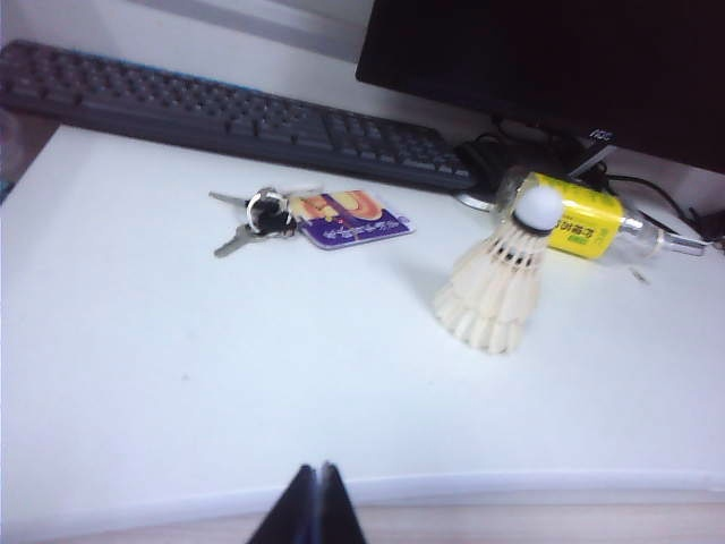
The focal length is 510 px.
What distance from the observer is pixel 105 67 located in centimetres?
48.0

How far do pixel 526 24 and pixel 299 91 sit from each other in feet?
0.806

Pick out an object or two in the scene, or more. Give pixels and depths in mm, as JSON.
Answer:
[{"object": "black keyboard", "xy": [228, 113], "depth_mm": 474}, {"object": "purple tag", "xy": [307, 217], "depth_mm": 407}]

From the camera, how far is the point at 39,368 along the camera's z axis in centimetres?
23.7

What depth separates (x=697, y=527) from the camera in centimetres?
35.6

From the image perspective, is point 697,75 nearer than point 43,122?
No

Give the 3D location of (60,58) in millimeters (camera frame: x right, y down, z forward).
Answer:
(-285, -197, 472)

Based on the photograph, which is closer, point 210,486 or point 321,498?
point 321,498

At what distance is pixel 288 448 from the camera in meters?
0.243

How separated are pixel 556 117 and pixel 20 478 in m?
0.525

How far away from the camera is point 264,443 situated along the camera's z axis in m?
0.241

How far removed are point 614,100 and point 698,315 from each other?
0.228m

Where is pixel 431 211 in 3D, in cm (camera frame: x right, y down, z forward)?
(5.7, -6.0, 49.6)

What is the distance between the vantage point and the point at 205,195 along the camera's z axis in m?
0.397

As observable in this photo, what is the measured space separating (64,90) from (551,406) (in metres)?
0.442

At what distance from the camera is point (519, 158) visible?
58.8 cm

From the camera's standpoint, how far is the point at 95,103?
41.8 centimetres

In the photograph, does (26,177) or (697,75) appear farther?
(697,75)
